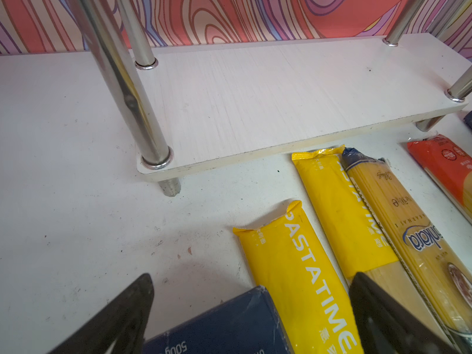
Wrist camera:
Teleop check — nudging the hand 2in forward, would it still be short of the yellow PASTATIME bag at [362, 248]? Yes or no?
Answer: yes
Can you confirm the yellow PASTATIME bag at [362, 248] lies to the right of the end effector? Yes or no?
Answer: yes
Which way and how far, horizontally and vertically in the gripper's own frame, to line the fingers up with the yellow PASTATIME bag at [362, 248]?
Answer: 4.8in right, then 3.0in down
